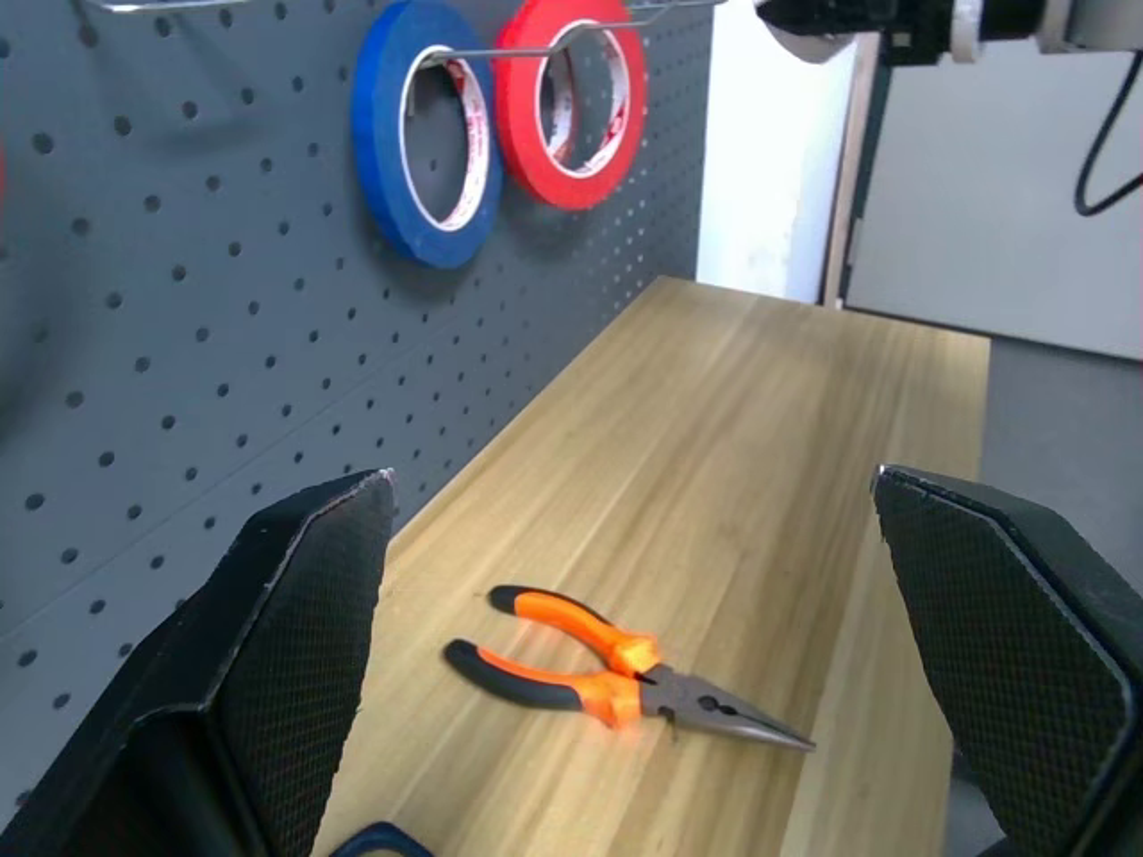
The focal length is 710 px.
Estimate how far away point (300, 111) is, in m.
0.263
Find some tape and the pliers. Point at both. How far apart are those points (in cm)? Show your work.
Tape: at (411, 31), depth: about 28.6 cm
Pliers: at (636, 686), depth: about 30.4 cm
Offset in the image plane: about 29.1 cm
Depth offset = 30.4 - 28.6 = 1.8 cm
Straight-line distance = sqrt(offset in the image plane^2 + depth offset^2) = sqrt(29.1^2 + 1.8^2) = 29.2 cm
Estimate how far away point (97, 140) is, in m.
0.203
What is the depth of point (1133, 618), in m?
0.062
